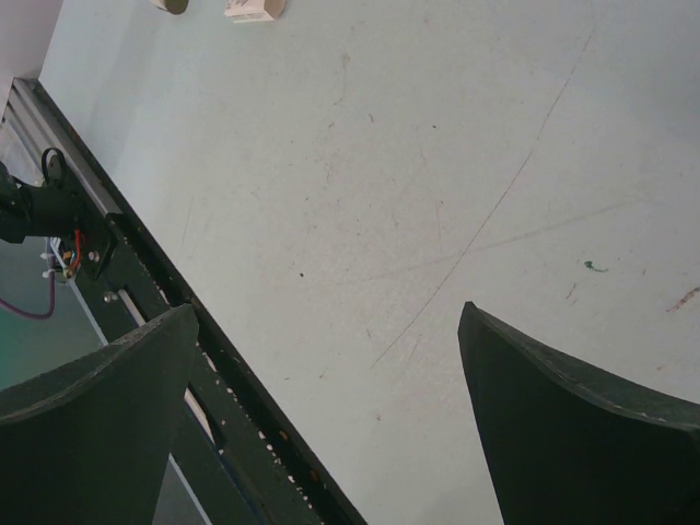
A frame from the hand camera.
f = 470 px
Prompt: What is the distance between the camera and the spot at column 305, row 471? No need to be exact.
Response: It's 40cm away.

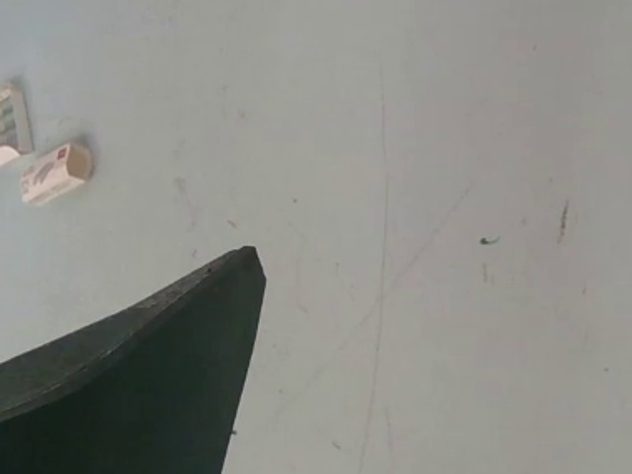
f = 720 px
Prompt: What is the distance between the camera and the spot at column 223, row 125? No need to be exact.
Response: It's 53cm away.

